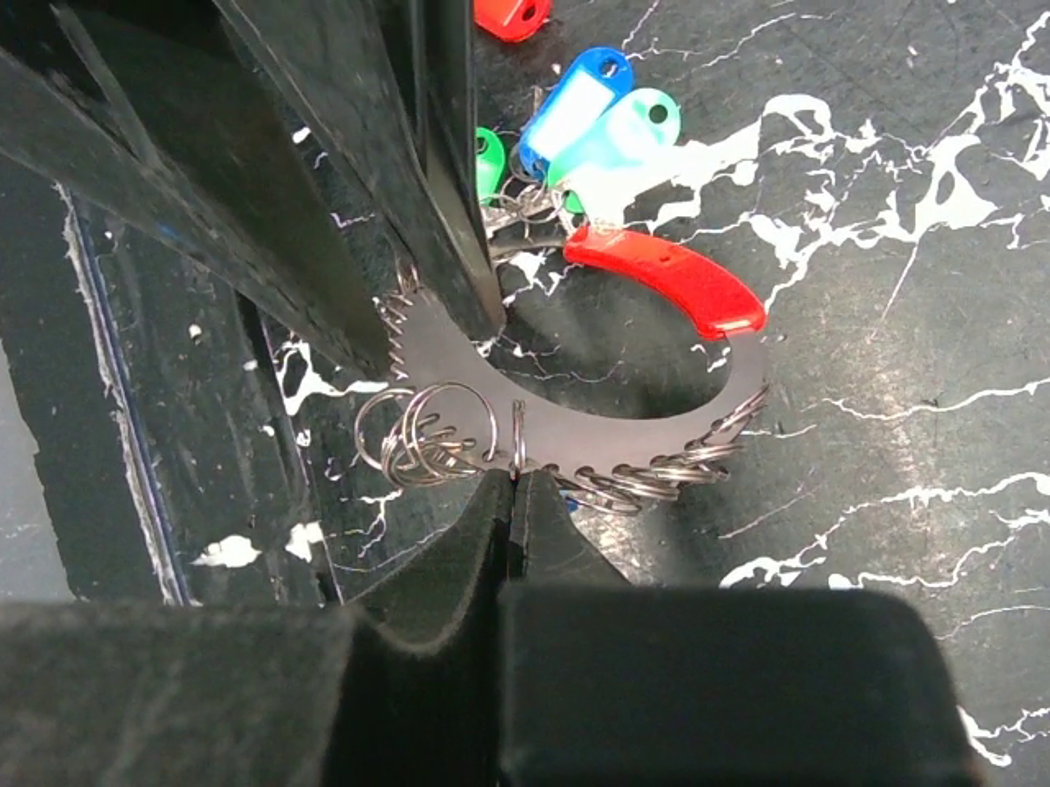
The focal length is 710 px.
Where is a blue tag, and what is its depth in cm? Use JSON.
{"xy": [598, 81], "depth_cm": 22.3}
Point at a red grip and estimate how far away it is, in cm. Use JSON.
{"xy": [724, 310], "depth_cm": 17.9}
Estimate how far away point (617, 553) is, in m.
0.243
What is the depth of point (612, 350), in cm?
24.1
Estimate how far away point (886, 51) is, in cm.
21.6
